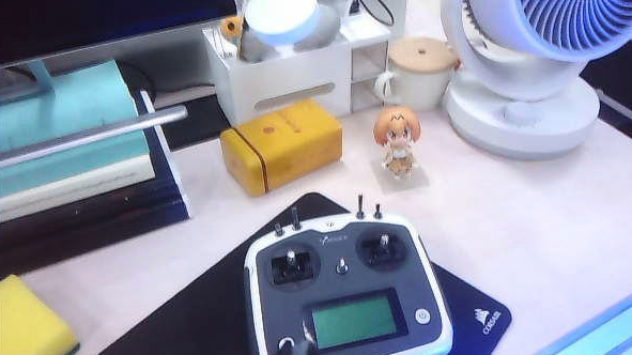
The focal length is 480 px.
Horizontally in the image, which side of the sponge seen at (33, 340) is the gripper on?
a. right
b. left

a.

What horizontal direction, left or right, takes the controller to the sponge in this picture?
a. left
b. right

a.

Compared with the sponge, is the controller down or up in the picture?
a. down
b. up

b.

